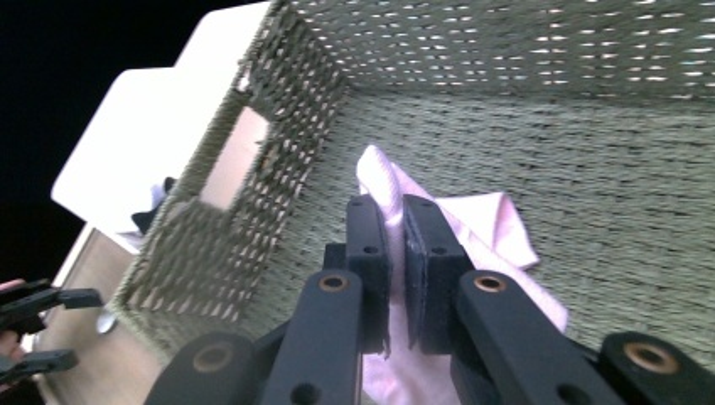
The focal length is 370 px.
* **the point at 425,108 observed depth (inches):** 12.1
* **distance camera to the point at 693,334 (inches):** 6.9
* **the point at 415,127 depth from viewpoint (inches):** 12.1
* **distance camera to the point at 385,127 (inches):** 12.7
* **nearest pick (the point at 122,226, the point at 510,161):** point at 510,161
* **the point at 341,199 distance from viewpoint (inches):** 12.4
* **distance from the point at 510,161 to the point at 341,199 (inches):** 5.4
